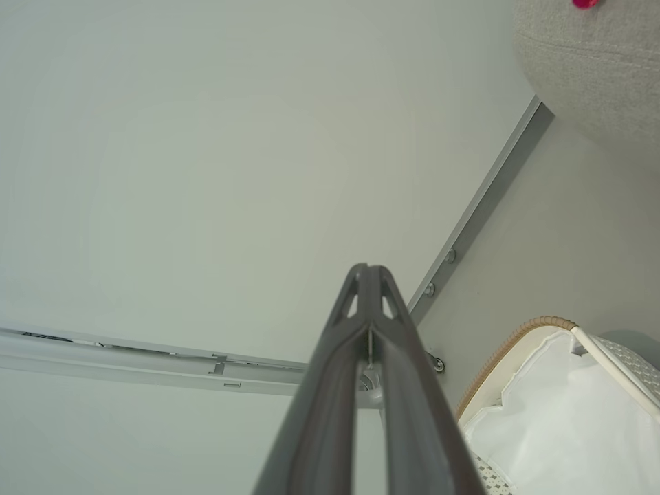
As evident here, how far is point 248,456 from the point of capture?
0.661 meters

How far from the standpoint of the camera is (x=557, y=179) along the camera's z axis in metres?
0.569

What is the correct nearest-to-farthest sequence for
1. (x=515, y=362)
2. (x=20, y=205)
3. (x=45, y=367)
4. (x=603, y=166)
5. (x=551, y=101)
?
(x=551, y=101), (x=515, y=362), (x=603, y=166), (x=20, y=205), (x=45, y=367)

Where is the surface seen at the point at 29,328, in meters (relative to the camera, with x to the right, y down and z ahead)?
(-0.635, 0.171, 0.742)

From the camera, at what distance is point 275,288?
2.507 feet

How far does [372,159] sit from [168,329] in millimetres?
595

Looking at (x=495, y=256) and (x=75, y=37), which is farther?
(x=495, y=256)

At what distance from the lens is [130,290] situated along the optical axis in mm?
719

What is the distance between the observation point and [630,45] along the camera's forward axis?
0.552ft

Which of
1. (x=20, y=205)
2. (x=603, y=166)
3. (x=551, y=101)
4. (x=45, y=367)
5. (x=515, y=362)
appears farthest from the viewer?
(x=45, y=367)

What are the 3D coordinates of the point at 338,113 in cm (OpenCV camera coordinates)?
(1.5, -22.6, 56.6)

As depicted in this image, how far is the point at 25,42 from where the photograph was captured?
1.535 feet

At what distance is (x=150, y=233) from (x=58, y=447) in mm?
389

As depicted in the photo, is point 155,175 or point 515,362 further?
point 155,175

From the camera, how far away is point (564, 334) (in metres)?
0.370

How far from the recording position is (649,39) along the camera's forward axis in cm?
15.6

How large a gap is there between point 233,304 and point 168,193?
28.6cm

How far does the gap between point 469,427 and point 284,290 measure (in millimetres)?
457

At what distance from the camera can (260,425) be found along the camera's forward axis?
28.10 inches

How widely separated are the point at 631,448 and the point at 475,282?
414 mm

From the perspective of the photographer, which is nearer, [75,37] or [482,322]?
[75,37]

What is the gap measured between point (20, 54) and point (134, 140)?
172mm

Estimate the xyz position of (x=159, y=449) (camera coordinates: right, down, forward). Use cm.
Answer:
(-30.8, 36.6, 62.5)
